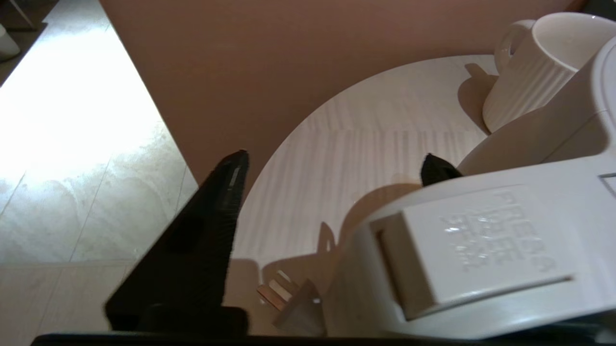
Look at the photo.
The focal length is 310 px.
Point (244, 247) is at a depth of 25.5 cm.
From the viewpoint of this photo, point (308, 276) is 24.8 cm away.
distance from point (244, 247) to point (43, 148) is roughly 146.5 cm
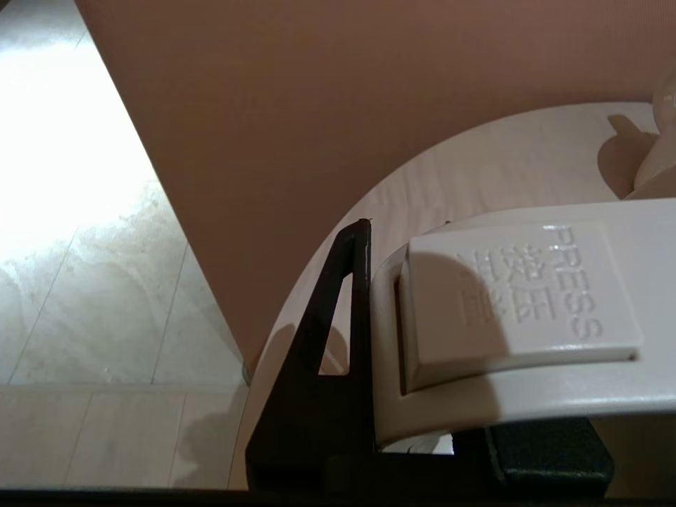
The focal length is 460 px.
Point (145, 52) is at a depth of 36.3 cm.
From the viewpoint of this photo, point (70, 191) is 137.6 cm away.
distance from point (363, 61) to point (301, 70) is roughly 5.0 cm
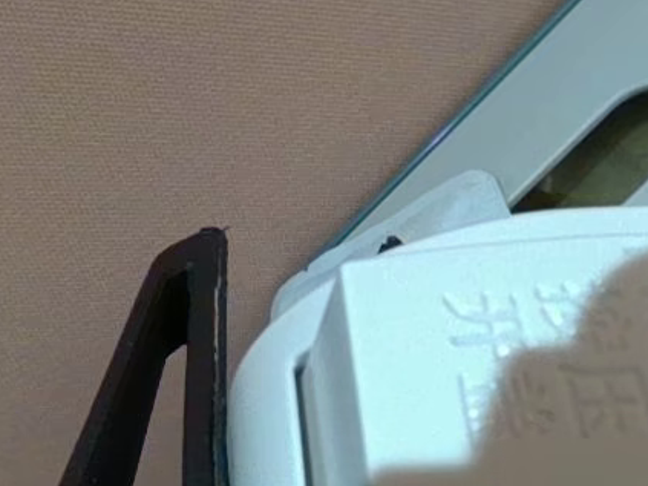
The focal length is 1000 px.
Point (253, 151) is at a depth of 31.5 cm.
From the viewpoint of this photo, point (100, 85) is 28.0 cm away.
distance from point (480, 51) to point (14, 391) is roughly 18.9 cm
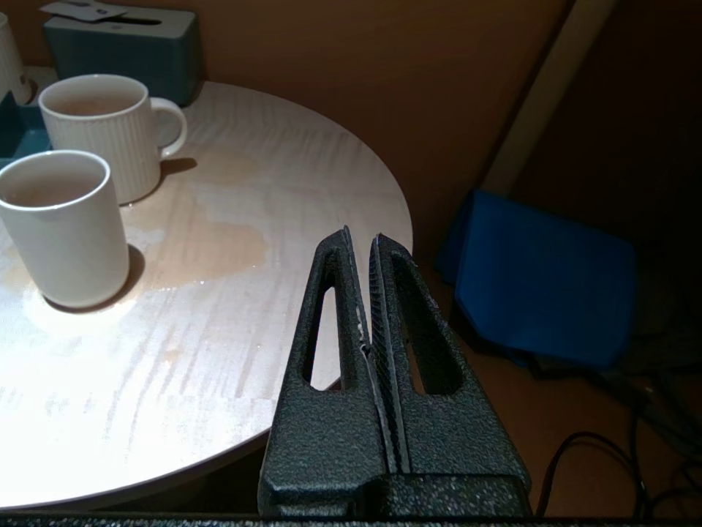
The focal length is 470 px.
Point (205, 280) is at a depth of 38.8 cm.
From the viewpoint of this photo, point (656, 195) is 78.8 cm away.
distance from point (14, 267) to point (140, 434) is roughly 20.1 cm
